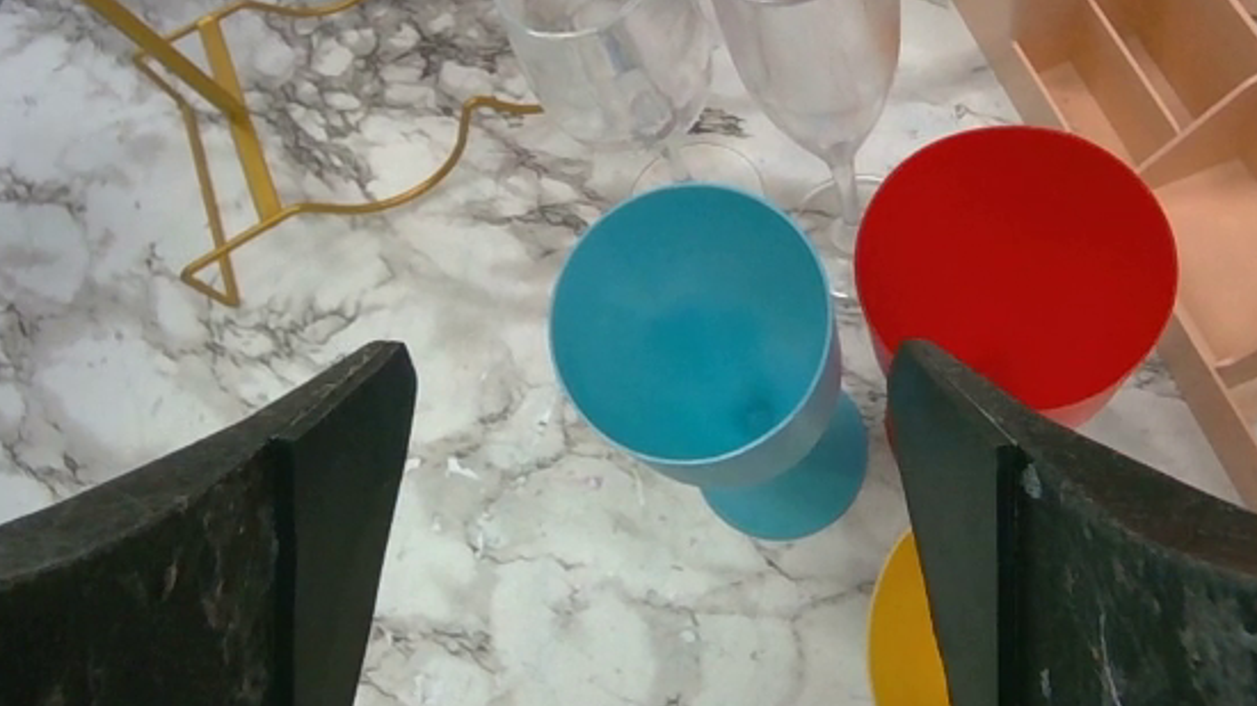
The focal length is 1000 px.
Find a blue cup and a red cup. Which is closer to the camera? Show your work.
Blue cup: pixel (693, 327), depth ≈ 35.1 cm
Red cup: pixel (1015, 263), depth ≈ 28.4 cm
Depths: 28.4 < 35.1
Closer: red cup
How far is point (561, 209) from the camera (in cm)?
50.2
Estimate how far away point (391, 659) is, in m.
0.425
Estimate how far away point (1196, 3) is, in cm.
39.3
